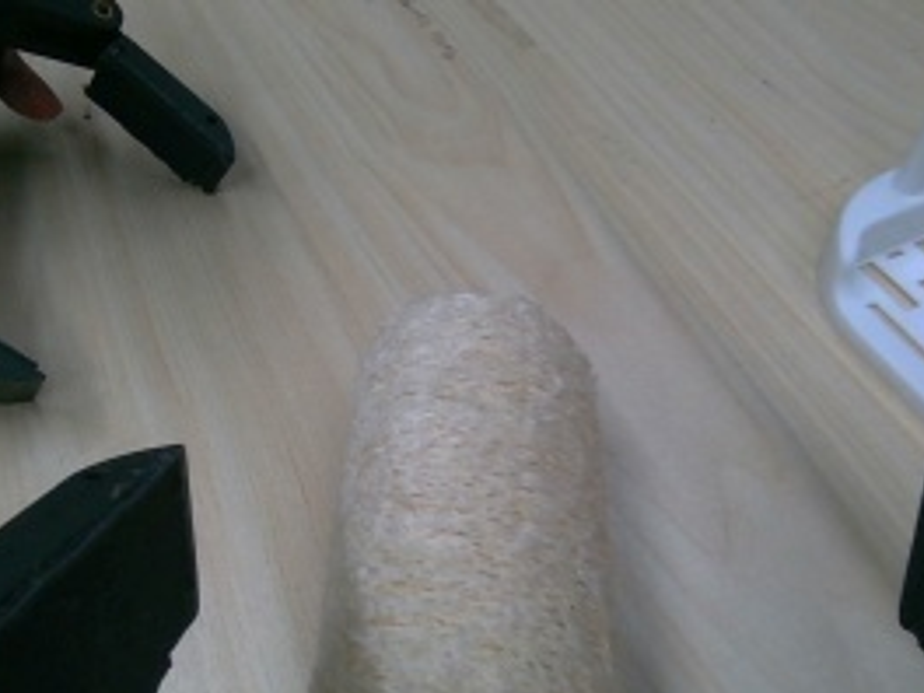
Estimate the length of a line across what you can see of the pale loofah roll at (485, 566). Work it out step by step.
True span ≈ 4.2 cm
Opposite edges: (341, 541), (607, 587)
Span in the image = √((607 − 341)² + (587 − 541)²) = 270 px
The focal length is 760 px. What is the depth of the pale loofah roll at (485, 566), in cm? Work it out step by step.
Depth = focal length × true span / span in the image = 760 × 4.2 / 270 = 11.8 cm
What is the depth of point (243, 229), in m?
0.22
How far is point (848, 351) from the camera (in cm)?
18.4
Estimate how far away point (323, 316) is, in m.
0.20
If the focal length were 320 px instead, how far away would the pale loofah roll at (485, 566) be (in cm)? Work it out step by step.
Depth = focal length × true span / span in the image = 320 × 4.2 / 270 = 5.0 cm
